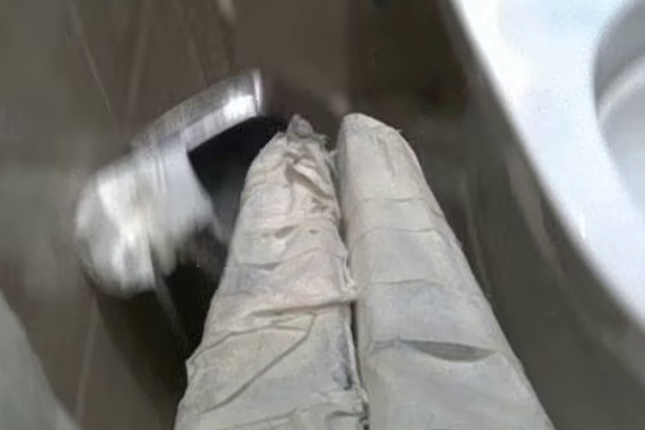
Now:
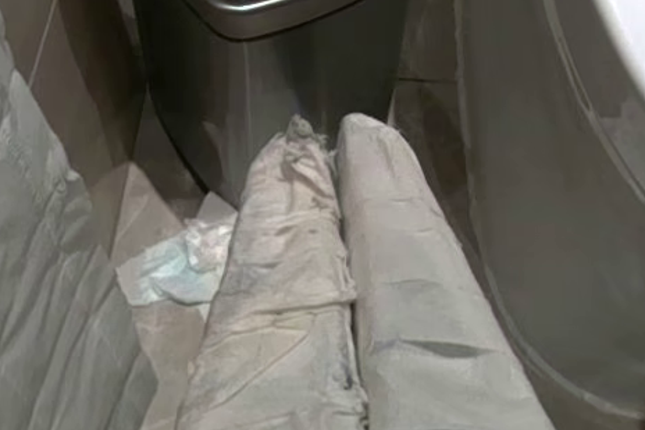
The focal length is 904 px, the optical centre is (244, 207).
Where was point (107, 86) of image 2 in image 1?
[155, 373]
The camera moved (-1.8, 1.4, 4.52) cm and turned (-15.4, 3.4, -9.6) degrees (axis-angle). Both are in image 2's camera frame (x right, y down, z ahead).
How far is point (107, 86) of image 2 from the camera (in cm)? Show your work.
Match in image 1: (155, 373)
Lens distortion: small
Corrected for the turn = (155, 373) rotated by (15.4, -3.4, 9.6) degrees = (96, 108)
Shift in y = 108 - 86 = 22 px
Pixels from centre = 108 - 207 = -99 px
Depth = (focal length · move down - pixels from centre · move ahead) / shift = (904 · 1.4 - (-99) · 4.52) / 22 = (1265.6 - (-447.48)) / 22 = 1713.08 / 22 = 77.9 cm
